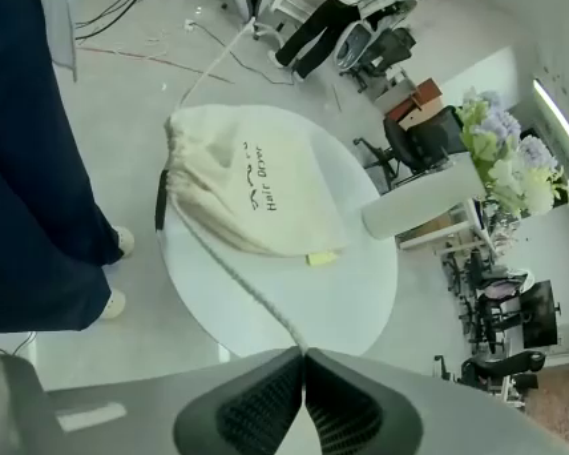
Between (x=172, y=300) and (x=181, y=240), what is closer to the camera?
(x=181, y=240)

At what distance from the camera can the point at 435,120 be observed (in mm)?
1561

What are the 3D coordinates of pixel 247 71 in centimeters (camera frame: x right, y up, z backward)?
(-31.6, 128.3, -145.6)

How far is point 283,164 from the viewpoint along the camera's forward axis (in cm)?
33.7

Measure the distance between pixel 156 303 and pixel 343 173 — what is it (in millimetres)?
804

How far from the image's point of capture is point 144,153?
85.5 centimetres

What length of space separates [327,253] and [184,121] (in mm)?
283

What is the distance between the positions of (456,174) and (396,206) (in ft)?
0.41

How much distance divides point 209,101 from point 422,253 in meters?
2.58

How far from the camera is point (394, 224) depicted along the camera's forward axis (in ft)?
1.23

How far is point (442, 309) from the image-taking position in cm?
203.2

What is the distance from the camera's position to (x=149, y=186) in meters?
0.83

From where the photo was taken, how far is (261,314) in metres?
0.23

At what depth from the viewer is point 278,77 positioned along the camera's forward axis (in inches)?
64.96

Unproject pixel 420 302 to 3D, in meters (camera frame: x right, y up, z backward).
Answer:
(1.436, -0.777, -1.761)

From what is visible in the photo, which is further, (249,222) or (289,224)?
(289,224)

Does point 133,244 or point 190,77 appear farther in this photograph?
point 190,77
